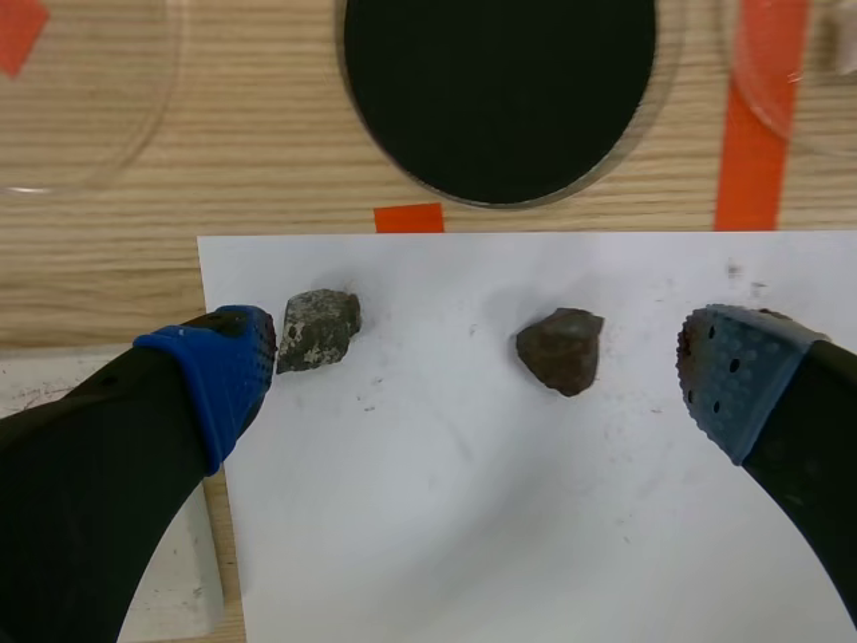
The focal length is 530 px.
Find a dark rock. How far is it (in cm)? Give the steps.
Position in the image: (557, 347)
Endpoints: (517, 345), (598, 356)
Size in pixels = √((598 − 517)² + (356 − 345)²) = 82 px
Actual size ≈ 2.3 cm
Depth = focal length × actual size / size in pixels = 530 × 2.3 / 82 = 14.9 cm
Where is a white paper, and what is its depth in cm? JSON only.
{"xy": [423, 496], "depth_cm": 18.0}
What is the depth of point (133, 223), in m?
0.15
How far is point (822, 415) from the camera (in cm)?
7.6
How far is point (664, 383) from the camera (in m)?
0.17
